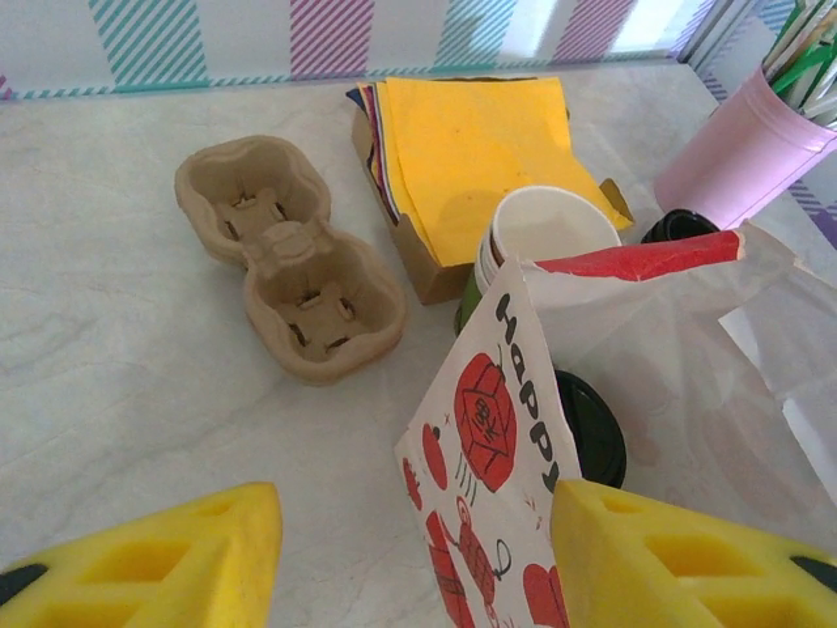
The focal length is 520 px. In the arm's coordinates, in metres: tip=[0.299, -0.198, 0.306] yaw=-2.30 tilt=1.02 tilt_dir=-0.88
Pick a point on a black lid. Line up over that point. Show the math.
Black lid: pixel (595, 425)
Going straight down, the gripper lands at: (313, 592)
Gap right in the image ≈ 0.142 m
Gap up in the image ≈ 0.077 m
Image right, in the arm's axes = (cos(yaw), sin(yaw)) = (cos(-2.30), sin(-2.30)) = (-0.666, -0.746)
Image up, in the arm's axes = (-sin(yaw), cos(yaw)) = (0.746, -0.666)
Move = gap right × image right + gap up × image up = 0.142 × (-0.666, -0.746) + 0.077 × (0.746, -0.666) = (-0.037, -0.157) m
New position = tip + move = (0.299, -0.198) + (-0.037, -0.157) = (0.262, -0.355) m
Distance to move = √((-0.037)² + (-0.157)²) = 0.161 m
Lined up to begin with (within 0.02 m)? 0.161 ≥ 0.02, so no
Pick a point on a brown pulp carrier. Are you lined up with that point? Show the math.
Brown pulp carrier: pixel (288, 255)
Going straight down, the gripper lands at: (313, 592)
Gap right in the image ≈ -0.041 m
Gap up in the image ≈ 0.214 m
Image right, in the arm's axes = (cos(yaw), sin(yaw)) = (cos(-2.30), sin(-2.30)) = (-0.666, -0.746)
Image up, in the arm's axes = (-sin(yaw), cos(yaw)) = (0.746, -0.666)
Move = gap right × image right + gap up × image up = -0.041 × (-0.666, -0.746) + 0.214 × (0.746, -0.666) = (0.187, -0.112) m
New position = tip + move = (0.299, -0.198) + (0.187, -0.112) = (0.486, -0.310) m
Distance to move = √(0.187² + (-0.112)²) = 0.218 m
Lined up (within 0.02 m)? 0.218 ≥ 0.02, so no
